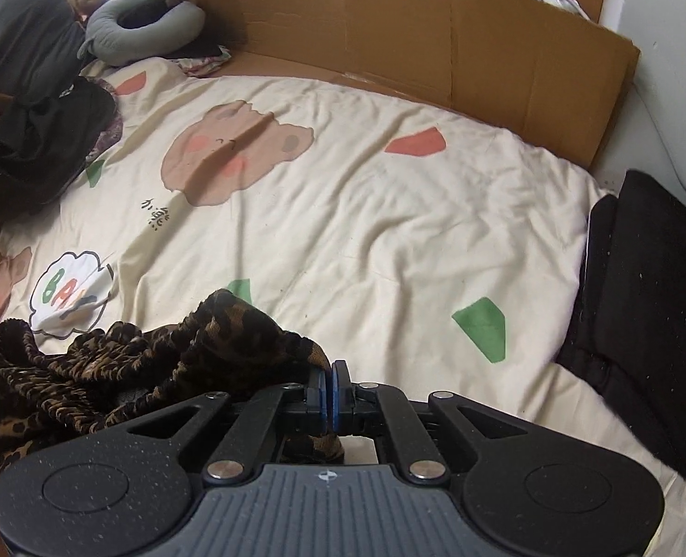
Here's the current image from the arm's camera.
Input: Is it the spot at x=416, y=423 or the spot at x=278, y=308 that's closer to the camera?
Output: The spot at x=416, y=423
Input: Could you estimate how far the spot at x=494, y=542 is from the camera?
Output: 1.4 inches
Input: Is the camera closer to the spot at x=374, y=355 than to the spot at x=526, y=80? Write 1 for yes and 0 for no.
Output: 1
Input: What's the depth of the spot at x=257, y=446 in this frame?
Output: 2.4 inches
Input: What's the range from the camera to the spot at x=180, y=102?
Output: 17.3 inches
